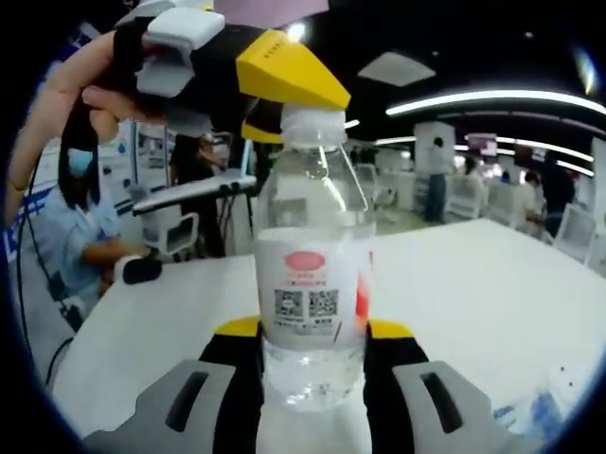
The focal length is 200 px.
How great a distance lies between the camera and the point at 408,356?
0.219ft

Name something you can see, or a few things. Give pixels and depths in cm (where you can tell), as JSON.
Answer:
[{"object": "clear water bottle", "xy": [312, 284]}, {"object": "white table", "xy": [454, 284], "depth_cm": 25.2}, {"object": "cap", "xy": [312, 123], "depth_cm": 7.3}]

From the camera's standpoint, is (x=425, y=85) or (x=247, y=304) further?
(x=425, y=85)

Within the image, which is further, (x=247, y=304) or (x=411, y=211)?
(x=411, y=211)

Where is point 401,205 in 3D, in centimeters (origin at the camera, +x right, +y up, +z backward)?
(182.4, 52.2, -378.8)

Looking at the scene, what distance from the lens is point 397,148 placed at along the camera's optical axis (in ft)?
15.071

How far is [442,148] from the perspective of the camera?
2511mm

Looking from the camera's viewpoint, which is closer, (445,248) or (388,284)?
(388,284)

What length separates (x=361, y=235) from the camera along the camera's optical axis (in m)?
0.079

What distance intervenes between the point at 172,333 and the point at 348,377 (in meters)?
0.214

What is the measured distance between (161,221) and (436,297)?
5.433 ft

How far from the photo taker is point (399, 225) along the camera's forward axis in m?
2.940

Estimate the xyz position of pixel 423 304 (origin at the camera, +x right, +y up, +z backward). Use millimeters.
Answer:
(147, -96, -224)

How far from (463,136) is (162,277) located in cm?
578.2

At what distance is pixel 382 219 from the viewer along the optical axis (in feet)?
10.180

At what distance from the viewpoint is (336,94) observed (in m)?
0.064

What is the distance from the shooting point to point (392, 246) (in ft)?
1.346

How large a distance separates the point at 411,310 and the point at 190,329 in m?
0.272
